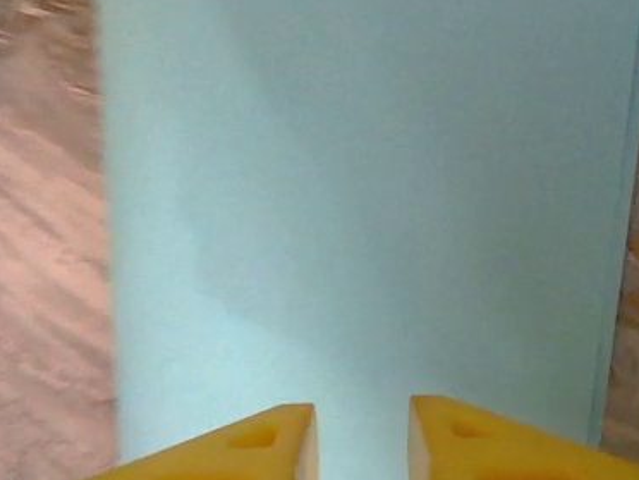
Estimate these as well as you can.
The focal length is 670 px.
For this photo, is the surface at <423, 369> or the surface at <584, 234> closer to the camera?
Answer:
The surface at <584, 234>.
The surface at <442, 406> is how far from the camera?
Answer:
88 mm.
depth from camera for the surface at <136, 141>
Answer:
136 mm.
